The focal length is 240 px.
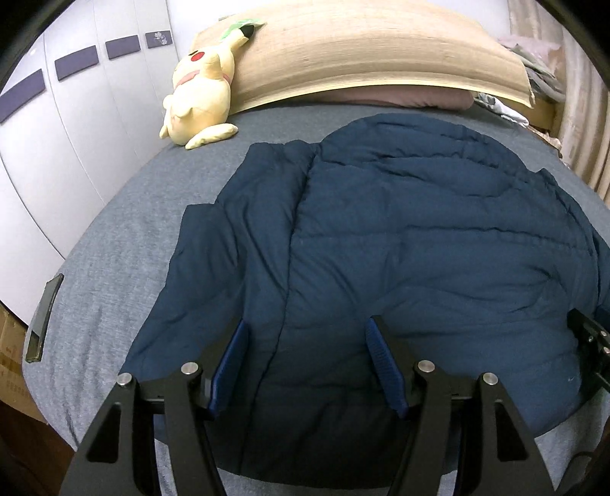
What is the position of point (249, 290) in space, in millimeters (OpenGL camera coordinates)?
(-33, -17, -133)

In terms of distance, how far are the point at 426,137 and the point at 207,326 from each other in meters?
0.26

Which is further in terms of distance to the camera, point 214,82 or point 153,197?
point 214,82

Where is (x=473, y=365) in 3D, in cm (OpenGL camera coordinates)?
(9.3, -5.7, -9.4)

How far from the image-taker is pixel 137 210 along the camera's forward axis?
0.940 feet

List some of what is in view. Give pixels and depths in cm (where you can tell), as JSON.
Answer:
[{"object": "navy quilted jacket", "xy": [400, 237], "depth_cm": 15.4}, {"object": "tan headboard", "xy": [362, 50]}, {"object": "yellow plush toy", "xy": [202, 84], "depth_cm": 36.8}, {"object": "grey bed", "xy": [126, 244], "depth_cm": 23.5}, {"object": "pink pillow", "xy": [412, 97], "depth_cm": 50.2}]

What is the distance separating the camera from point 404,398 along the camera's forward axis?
63mm

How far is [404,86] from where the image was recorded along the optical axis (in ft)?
1.52

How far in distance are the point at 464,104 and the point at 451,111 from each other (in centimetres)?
5.9

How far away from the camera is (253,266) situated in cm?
14.2

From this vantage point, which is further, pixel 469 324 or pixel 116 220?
pixel 116 220

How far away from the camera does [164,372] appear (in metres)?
0.10

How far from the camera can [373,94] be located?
508 millimetres

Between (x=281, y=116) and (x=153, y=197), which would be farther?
(x=281, y=116)

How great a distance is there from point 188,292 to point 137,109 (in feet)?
5.37

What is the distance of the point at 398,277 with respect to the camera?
13.7 centimetres

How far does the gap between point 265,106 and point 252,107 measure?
39mm

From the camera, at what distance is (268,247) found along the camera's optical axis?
0.486 ft
